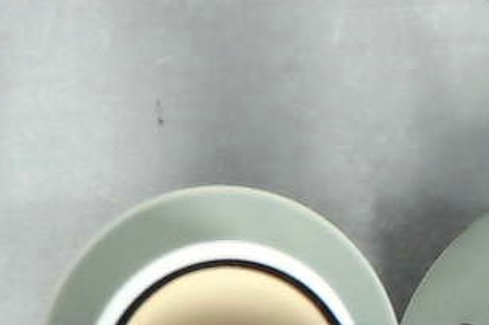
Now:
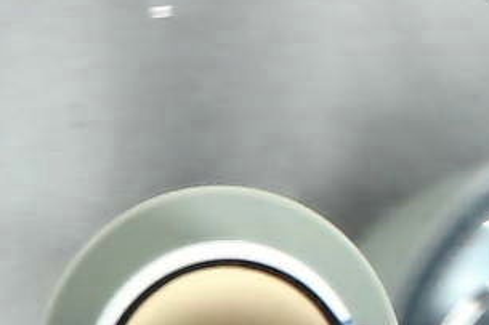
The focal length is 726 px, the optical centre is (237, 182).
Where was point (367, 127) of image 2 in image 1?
[443, 135]
